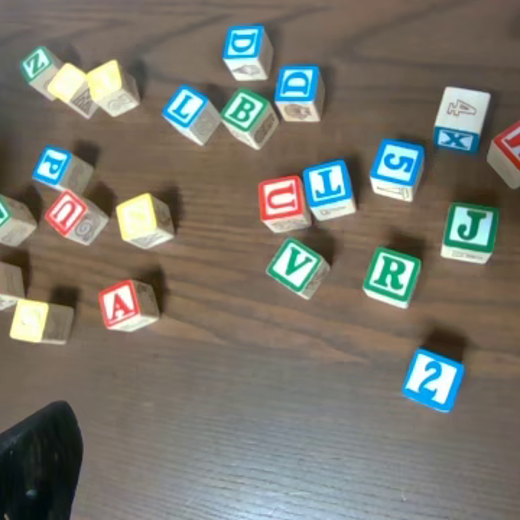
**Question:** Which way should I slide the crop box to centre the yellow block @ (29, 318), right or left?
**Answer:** Left

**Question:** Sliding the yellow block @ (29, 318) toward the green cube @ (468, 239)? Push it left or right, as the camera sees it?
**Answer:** Right

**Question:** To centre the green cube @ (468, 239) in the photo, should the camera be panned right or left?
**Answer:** Right

